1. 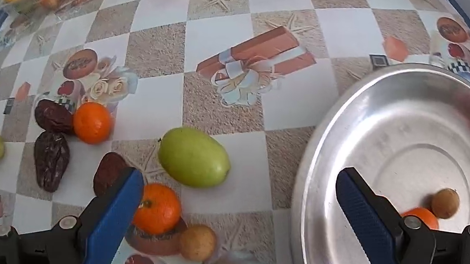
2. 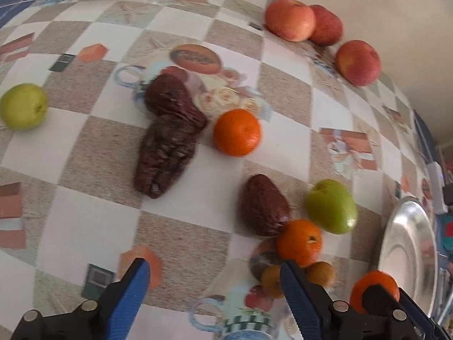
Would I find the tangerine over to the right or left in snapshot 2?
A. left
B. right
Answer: B. right
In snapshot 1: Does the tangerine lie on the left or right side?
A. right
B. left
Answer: B. left
